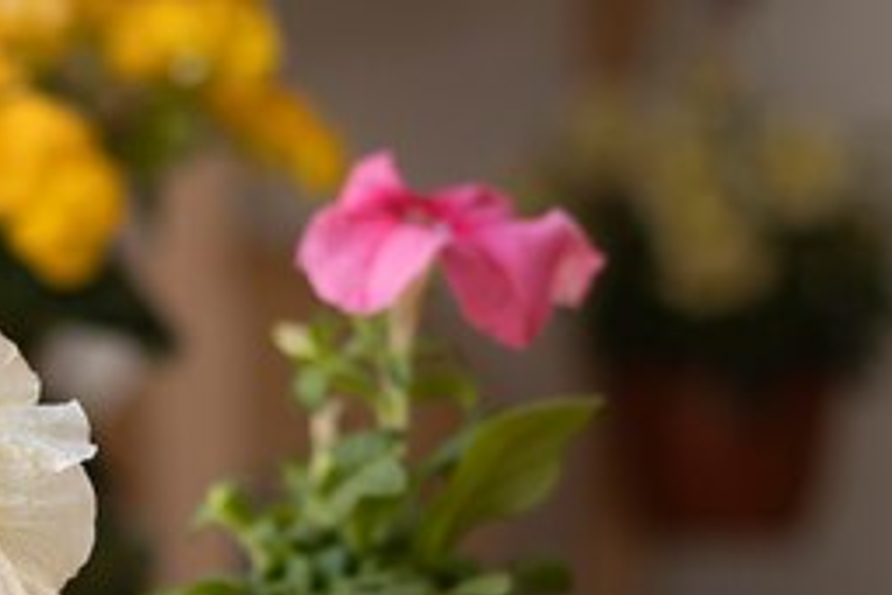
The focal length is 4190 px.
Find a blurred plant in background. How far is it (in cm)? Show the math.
Position in the image: (739, 285)
Edge pixels: (715, 530), (760, 99)
Span in the image = √((760 − 715)² + (530 − 99)²) = 433 px
True span ≈ 26.9 cm
Depth = focal length × true span / span in the image = 4190 × 26.9 / 433 = 260.3 cm
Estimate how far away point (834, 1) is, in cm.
286.5
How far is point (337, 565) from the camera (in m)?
1.028
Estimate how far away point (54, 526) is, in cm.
85.6
